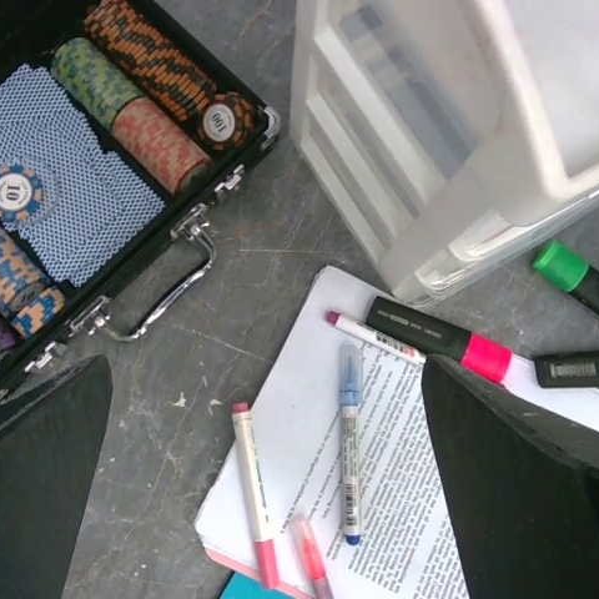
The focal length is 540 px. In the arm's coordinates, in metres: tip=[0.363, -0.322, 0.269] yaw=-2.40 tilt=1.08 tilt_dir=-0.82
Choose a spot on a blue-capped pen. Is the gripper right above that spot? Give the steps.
Blue-capped pen: at (351, 362)
Going straight down, the gripper lands at: (279, 394)
Offset right in the picture ≈ 0.053 m
Offset up in the picture ≈ 0.022 m
Picture right, in the arm's axes = (cos(yaw), sin(yaw)) = (cos(-2.40), sin(-2.40)) = (-0.737, -0.675)
Picture up, in the arm's axes = (-sin(yaw), cos(yaw)) = (0.675, -0.737)
Move = offset right × picture right + offset up × picture up = 0.053 × (-0.737, -0.675) + 0.022 × (0.675, -0.737) = (-0.024, -0.052) m
Goal = tip + move = (0.363, -0.322) + (-0.024, -0.052) = (0.339, -0.374) m
Length of the move = √((-0.024)² + (-0.052)²) = 0.057 m
Lined up (within 0.02 m)? 0.057 ≥ 0.02, so no
